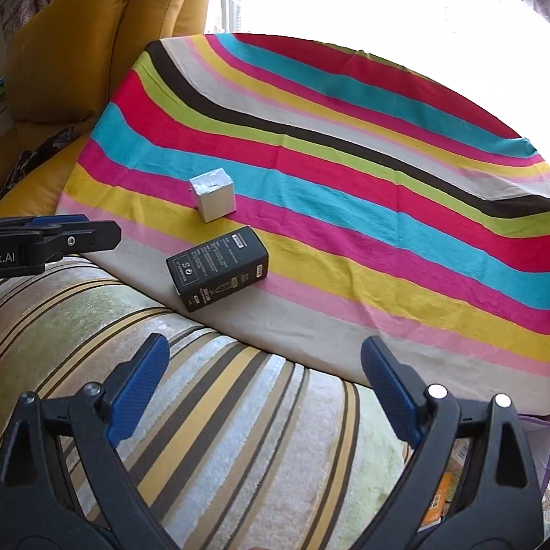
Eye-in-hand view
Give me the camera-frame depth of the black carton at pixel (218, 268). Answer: Approx. 0.204m
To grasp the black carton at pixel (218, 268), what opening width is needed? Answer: Approx. 0.050m
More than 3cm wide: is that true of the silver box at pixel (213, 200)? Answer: Yes
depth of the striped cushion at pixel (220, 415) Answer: Approx. 0.122m
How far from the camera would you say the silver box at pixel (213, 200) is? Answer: Approx. 0.258m
